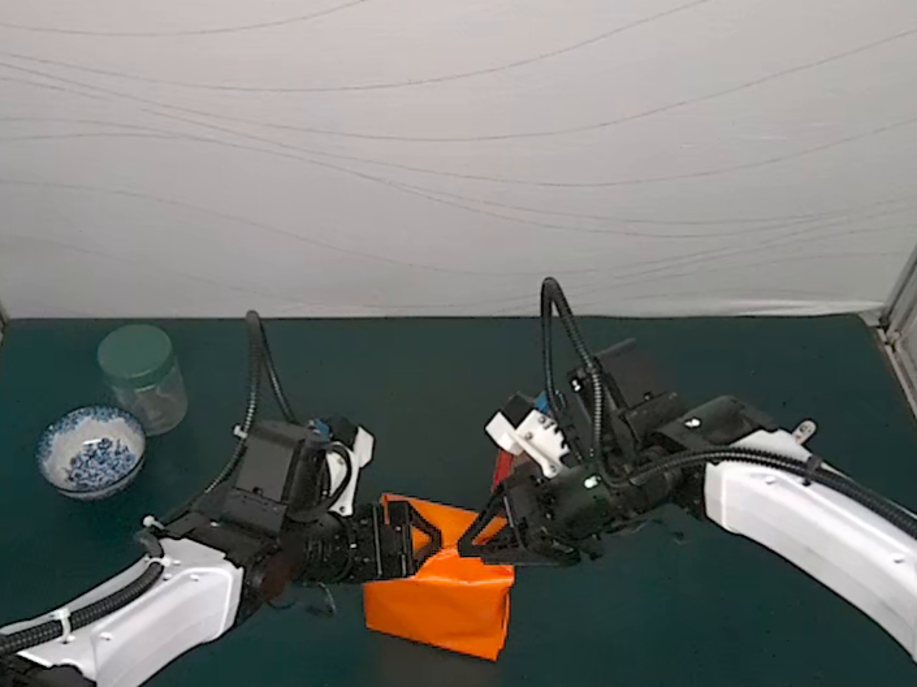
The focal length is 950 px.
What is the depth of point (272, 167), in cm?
110.5
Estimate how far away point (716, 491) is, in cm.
62.4
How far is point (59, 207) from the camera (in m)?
1.125
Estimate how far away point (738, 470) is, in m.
0.616
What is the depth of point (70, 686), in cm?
46.7
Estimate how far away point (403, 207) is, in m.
1.142
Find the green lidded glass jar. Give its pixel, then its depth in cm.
(139, 363), 105.6 cm
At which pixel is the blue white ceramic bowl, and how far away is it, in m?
(91, 452), 1.095 m
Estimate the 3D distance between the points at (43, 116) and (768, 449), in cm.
83.0
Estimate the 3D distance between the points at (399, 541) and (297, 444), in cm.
14.4
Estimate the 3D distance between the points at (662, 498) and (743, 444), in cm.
6.5
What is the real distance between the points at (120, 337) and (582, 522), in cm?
59.4
